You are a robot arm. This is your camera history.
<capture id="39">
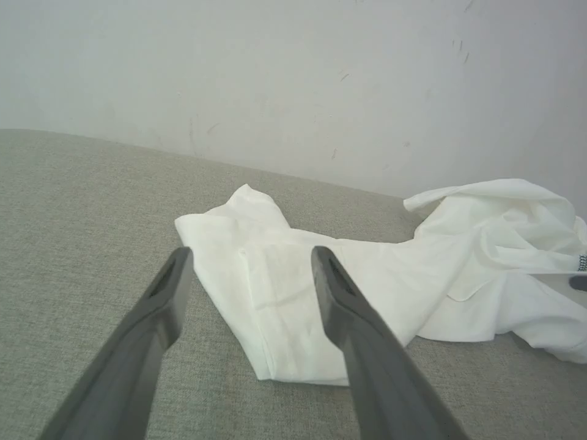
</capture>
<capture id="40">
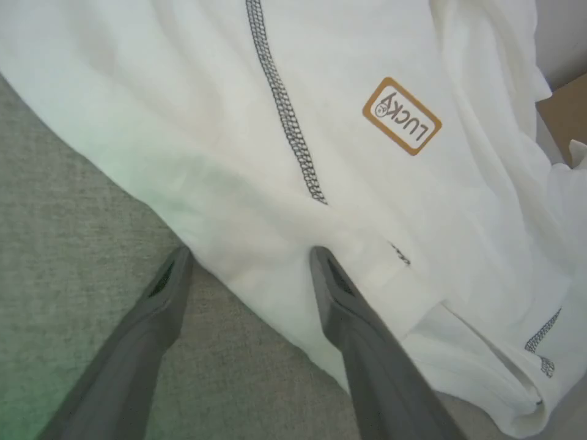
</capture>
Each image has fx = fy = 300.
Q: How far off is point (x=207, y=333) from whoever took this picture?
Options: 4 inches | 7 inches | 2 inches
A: 4 inches
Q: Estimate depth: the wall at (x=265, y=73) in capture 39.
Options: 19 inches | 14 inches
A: 19 inches
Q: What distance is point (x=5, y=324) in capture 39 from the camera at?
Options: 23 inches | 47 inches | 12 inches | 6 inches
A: 6 inches
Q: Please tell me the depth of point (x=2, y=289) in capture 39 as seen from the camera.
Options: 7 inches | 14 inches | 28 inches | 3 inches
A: 7 inches
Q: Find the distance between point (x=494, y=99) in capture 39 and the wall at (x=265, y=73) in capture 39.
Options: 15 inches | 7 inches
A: 15 inches
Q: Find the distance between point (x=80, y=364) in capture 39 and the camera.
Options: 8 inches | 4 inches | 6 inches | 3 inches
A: 6 inches
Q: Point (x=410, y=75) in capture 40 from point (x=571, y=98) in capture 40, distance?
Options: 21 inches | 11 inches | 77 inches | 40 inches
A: 40 inches
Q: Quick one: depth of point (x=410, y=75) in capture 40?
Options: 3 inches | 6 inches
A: 6 inches
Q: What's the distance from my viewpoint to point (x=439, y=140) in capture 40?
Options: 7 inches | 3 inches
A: 7 inches
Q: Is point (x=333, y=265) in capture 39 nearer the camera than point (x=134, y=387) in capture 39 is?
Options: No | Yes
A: No
